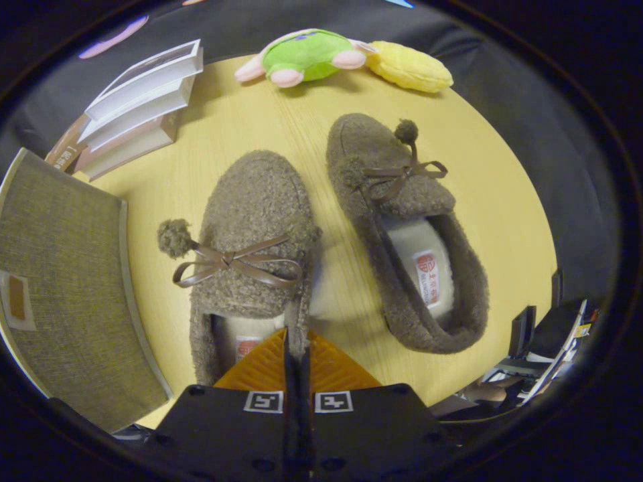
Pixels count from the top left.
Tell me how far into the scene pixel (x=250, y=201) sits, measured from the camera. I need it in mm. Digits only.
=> 135
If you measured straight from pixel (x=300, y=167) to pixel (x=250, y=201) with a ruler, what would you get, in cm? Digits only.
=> 9.9
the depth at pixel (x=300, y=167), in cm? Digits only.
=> 21.2
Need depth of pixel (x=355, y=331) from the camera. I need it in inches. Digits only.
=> 6.7
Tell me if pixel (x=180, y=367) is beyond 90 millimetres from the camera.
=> yes
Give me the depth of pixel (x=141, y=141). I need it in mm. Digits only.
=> 175
